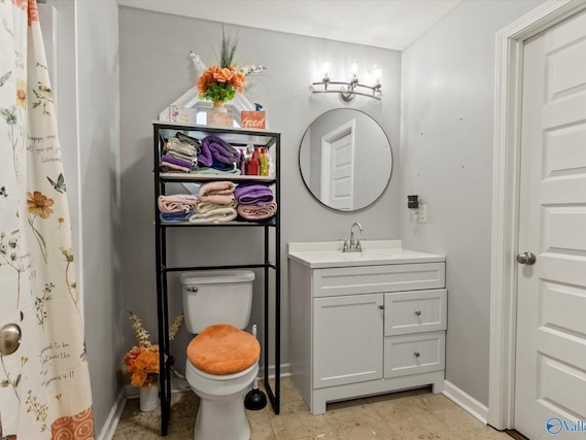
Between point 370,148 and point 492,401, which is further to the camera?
point 370,148

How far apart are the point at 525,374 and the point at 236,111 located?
222 cm

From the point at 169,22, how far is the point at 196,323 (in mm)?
1911

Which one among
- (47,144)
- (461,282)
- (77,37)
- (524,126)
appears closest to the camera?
(47,144)

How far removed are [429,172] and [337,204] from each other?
2.18 ft

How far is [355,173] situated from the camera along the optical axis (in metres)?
2.40

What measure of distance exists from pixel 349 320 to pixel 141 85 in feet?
6.38

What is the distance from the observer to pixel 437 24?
6.97 feet

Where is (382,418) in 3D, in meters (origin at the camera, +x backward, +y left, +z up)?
(-1.80, -0.50, -1.12)

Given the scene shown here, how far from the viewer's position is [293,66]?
2250mm

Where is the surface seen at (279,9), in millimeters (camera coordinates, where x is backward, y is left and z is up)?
(-1976, 88, 1324)

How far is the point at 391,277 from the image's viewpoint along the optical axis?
6.33 feet

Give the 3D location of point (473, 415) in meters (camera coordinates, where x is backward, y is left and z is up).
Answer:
(-1.82, -1.01, -1.10)

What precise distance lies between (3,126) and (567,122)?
2071 millimetres

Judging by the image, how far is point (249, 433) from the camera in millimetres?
1631

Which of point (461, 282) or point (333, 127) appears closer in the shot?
point (461, 282)

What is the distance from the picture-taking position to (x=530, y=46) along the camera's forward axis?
1606mm

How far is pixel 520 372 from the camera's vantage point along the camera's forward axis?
5.47 ft

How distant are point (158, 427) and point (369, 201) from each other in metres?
1.98

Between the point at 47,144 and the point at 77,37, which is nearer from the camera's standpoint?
the point at 47,144

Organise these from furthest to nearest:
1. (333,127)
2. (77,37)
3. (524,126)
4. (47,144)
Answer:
(333,127) → (524,126) → (77,37) → (47,144)

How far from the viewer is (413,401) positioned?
6.45 ft

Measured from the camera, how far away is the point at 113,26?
182cm
